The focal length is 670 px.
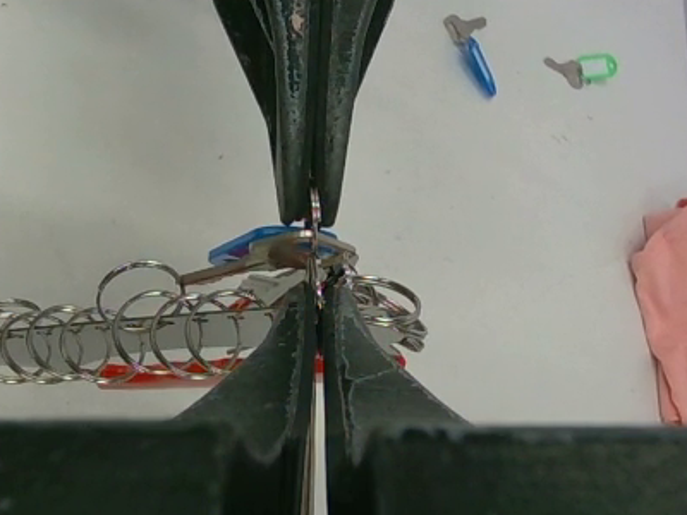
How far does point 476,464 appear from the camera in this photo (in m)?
0.034

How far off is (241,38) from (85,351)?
3.62 inches

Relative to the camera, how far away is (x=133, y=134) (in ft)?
1.051

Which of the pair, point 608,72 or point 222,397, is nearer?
point 222,397

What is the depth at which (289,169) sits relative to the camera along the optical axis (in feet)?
0.461

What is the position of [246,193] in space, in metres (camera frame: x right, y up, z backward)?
(-0.052, 0.034, -0.354)

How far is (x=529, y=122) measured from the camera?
533 mm

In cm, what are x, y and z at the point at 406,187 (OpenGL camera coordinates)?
(4.0, 4.5, -42.9)

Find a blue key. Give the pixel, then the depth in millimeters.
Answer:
[244, 248], 158 millimeters

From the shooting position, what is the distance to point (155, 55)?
337 mm

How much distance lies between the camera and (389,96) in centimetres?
43.8

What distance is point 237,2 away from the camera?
162 millimetres

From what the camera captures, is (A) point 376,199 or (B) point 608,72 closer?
(A) point 376,199

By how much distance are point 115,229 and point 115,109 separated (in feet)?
0.196

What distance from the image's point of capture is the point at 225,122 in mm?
354

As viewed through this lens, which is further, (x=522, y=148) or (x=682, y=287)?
(x=682, y=287)

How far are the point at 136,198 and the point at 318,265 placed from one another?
196 millimetres

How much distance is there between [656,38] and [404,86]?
1.378 feet
